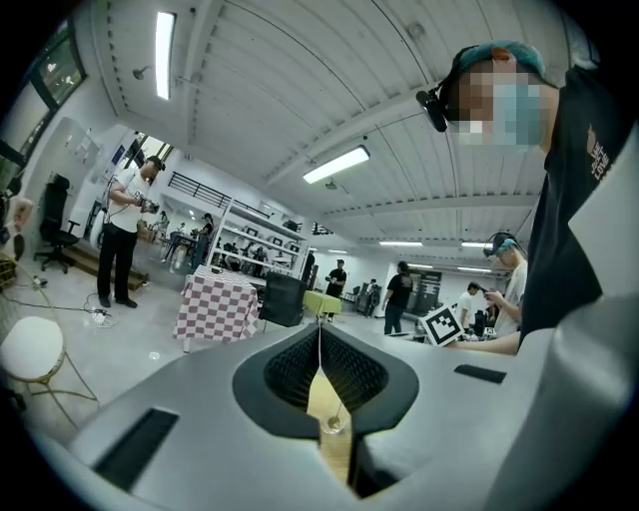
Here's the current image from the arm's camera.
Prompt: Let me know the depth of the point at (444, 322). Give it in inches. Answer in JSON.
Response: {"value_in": 8.7}

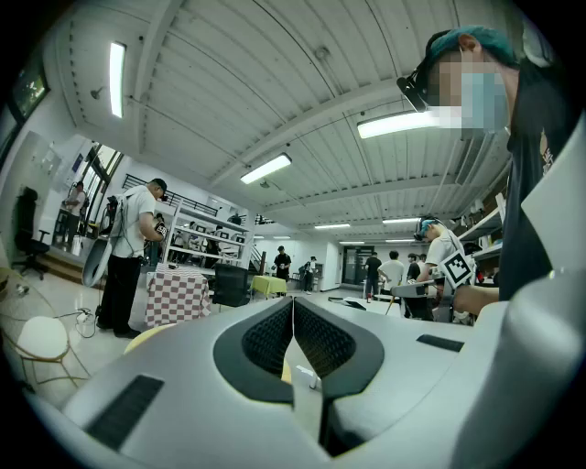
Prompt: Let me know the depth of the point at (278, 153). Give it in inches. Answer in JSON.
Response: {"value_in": 91.7}

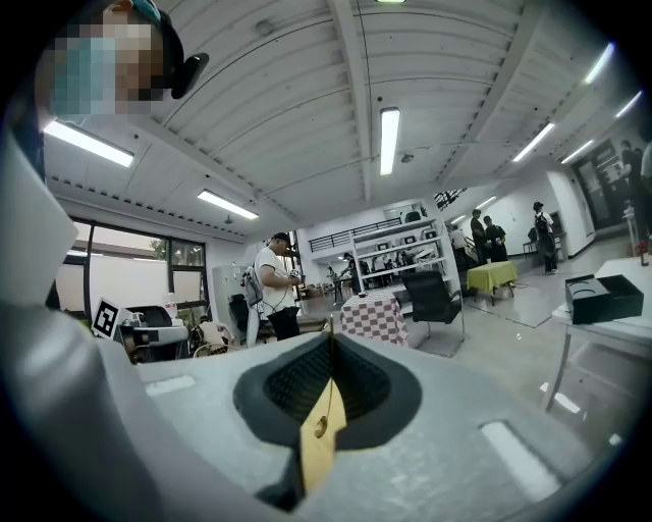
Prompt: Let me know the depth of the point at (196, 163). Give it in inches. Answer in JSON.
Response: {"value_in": 57.6}

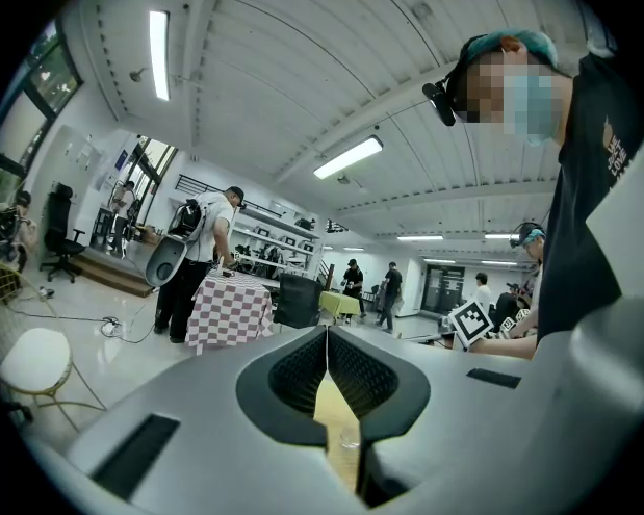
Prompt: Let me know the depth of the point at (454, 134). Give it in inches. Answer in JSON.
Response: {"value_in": 49.2}

